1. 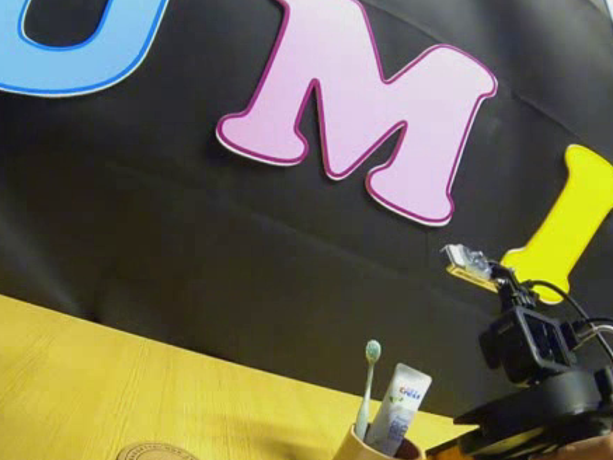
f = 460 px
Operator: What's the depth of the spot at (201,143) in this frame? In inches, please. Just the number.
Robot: 21.3
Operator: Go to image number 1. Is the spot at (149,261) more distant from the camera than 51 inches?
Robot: no
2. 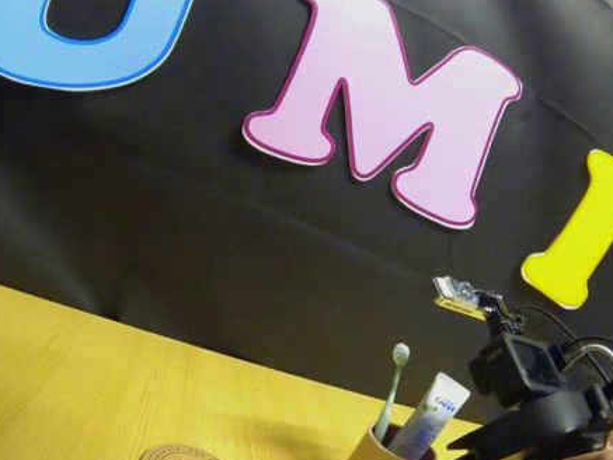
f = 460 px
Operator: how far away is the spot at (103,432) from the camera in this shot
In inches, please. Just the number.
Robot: 13.0
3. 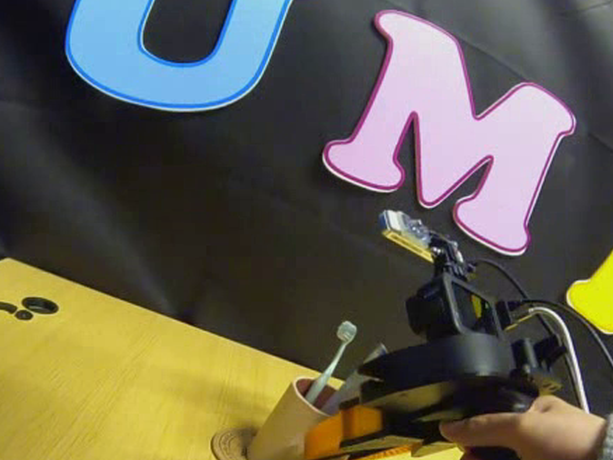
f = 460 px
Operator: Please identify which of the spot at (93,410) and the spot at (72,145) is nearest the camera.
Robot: spot at (93,410)
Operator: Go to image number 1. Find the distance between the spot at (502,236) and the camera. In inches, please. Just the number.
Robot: 27.7
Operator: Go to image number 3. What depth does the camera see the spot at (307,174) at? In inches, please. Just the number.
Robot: 23.9
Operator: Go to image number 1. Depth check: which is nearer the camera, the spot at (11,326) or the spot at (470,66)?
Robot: spot at (11,326)
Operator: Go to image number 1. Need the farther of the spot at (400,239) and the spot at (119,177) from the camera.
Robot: spot at (400,239)
